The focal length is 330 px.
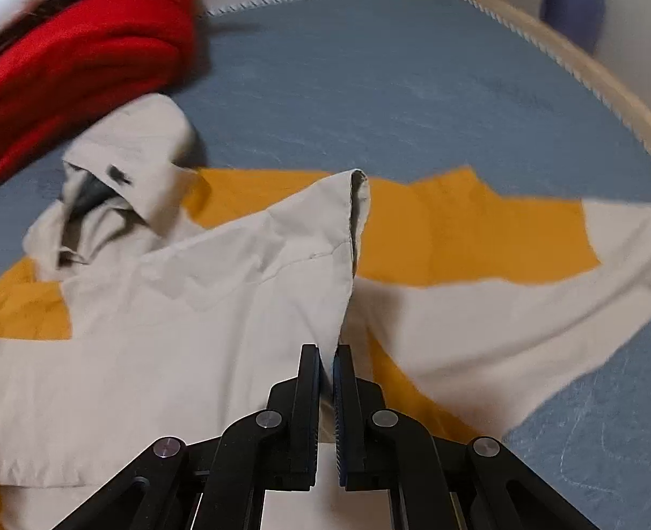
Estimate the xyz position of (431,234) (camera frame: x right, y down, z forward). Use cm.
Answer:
(9.2, -2.7, 27.6)

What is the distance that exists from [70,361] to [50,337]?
4.1 centimetres

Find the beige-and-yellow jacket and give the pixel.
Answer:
(213, 288)

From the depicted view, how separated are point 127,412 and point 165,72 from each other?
0.527 m

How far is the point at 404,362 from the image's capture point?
8.80 inches

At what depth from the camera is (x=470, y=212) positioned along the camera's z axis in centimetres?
26.4

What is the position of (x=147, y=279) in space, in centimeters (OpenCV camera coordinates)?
(-16.2, 1.3, 26.9)

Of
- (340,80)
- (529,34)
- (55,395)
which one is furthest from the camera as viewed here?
(529,34)

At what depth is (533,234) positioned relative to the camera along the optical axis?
10.42 inches

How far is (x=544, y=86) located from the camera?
435mm

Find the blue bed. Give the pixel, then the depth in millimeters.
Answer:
(429,89), 425 millimeters

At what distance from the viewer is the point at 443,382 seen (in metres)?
0.211

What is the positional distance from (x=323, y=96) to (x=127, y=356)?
409 mm

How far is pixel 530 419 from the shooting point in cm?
19.7

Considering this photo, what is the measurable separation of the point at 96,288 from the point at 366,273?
265 millimetres

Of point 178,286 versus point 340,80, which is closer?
point 178,286

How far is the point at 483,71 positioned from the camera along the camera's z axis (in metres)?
0.458

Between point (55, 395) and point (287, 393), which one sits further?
point (55, 395)

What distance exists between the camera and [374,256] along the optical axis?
273 millimetres
